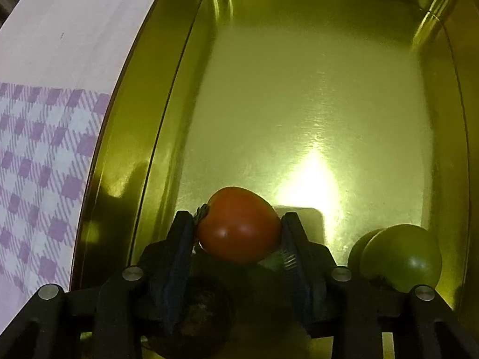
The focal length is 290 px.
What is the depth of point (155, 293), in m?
0.069
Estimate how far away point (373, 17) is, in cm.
16.0
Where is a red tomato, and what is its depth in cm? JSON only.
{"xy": [239, 227], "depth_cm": 10.1}
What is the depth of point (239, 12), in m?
0.170
